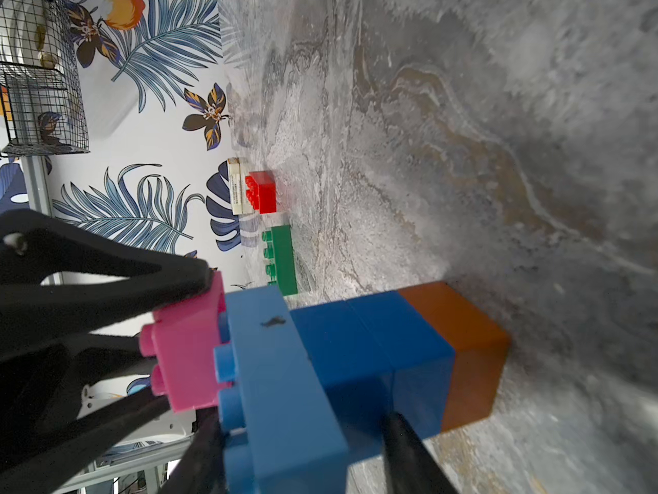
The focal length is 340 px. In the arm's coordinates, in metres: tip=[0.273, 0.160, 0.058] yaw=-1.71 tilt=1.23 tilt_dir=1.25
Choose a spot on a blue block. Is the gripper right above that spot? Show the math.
Blue block: at (288, 455)
Going straight down, the gripper lands at: (478, 385)
Gap right in the picture ≈ 0.023 m, after correcting for the viewing angle (in raw pixels, the point is left of the landing spot)
Gap up in the picture ≈ 0.021 m, after correcting for the viewing angle (in raw pixels, the point is below the landing spot)
Picture right, in the arm's axes = (cos(yaw), sin(yaw)) = (cos(-1.71), sin(-1.71)) = (-0.139, -0.990)
Picture up, in the arm's axes = (-sin(yaw), cos(yaw)) = (0.990, -0.139)
Move = gap right × picture right + gap up × picture up = 0.023 × (-0.139, -0.990) + 0.021 × (0.990, -0.139) = (0.018, -0.026) m
New position = tip + move = (0.273, 0.160) + (0.018, -0.026) = (0.291, 0.134) m
Distance to move = √(0.018² + (-0.026)²) = 0.032 m
Lined up (within 0.02 m)? 0.032 ≥ 0.02, so no
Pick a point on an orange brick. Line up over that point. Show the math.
Orange brick: at (479, 340)
Going straight down, the gripper lands at: (478, 385)
Gap right in the picture ≈ 0.008 m
Gap up in the picture ≈ 0.023 m
Picture right, in the arm's axes = (cos(yaw), sin(yaw)) = (cos(-1.71), sin(-1.71)) = (-0.139, -0.990)
Picture up, in the arm's axes = (-sin(yaw), cos(yaw)) = (0.990, -0.139)
Move = gap right × picture right + gap up × picture up = 0.008 × (-0.139, -0.990) + 0.023 × (0.990, -0.139) = (0.022, -0.011) m
New position = tip + move = (0.273, 0.160) + (0.022, -0.011) = (0.295, 0.149) m
Distance to move = √(0.022² + (-0.011)²) = 0.025 m
Lined up before the move (within 0.02 m)? 0.025 ≥ 0.02, so no
